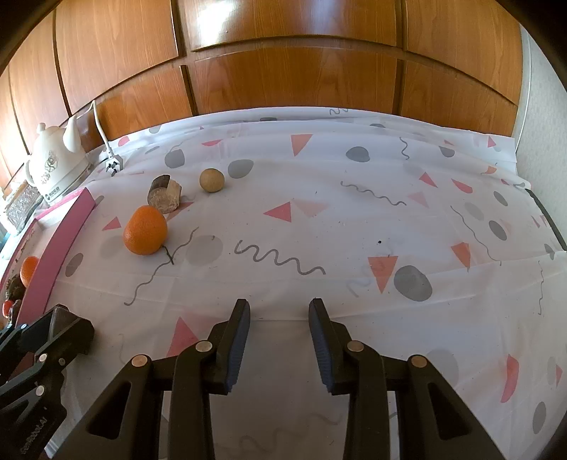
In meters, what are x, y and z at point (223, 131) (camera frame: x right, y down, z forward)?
(-0.089, -0.185, 0.309)

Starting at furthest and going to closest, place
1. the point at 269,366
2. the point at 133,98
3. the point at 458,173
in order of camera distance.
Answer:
the point at 133,98, the point at 458,173, the point at 269,366

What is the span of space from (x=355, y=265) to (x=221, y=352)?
0.104 m

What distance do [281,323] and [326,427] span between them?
6.4 centimetres

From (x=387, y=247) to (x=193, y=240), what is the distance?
152 mm

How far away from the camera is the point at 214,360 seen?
0.071 meters

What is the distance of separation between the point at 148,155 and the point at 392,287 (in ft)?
1.295

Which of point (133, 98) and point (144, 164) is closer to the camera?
point (144, 164)

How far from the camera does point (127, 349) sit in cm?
10.4

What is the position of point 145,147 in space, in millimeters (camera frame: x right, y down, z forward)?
(-263, -196, 339)

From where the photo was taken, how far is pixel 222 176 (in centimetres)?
20.5

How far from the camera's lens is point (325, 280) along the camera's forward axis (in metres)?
0.135

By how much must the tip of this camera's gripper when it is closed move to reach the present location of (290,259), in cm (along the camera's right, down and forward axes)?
(0.7, -2.8, 1.9)

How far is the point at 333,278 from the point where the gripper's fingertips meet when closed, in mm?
38

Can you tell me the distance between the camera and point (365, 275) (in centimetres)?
13.5

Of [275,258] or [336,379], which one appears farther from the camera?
[275,258]

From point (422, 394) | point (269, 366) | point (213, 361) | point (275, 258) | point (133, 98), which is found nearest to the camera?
point (422, 394)

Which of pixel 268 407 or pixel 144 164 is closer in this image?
pixel 268 407

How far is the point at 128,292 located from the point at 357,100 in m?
0.430

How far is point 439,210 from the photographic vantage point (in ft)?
0.568

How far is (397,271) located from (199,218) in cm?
16.6

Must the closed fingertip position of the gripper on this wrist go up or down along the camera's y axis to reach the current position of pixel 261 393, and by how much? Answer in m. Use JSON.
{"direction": "down", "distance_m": 0.037}

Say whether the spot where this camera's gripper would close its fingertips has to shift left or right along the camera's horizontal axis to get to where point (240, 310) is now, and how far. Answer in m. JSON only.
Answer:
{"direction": "left", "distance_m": 0.020}

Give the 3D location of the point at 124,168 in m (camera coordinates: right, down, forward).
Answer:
(-0.272, -0.138, 0.295)

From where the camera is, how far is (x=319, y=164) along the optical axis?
227 millimetres

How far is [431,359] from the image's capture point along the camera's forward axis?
9.0 centimetres

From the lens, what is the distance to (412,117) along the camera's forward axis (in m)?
0.310
